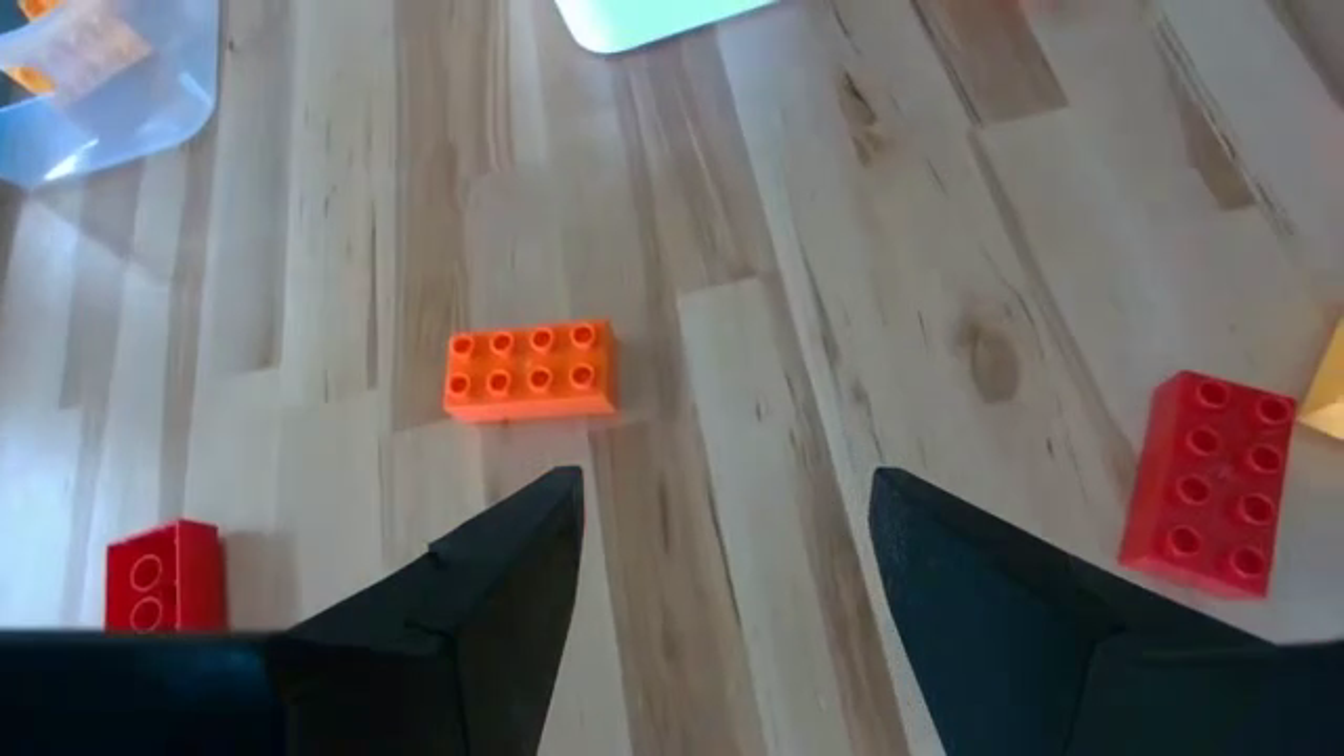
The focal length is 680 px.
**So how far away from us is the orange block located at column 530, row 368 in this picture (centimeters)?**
about 25.8 cm

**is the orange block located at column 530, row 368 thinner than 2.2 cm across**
no

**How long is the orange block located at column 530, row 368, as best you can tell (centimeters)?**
about 6.5 cm

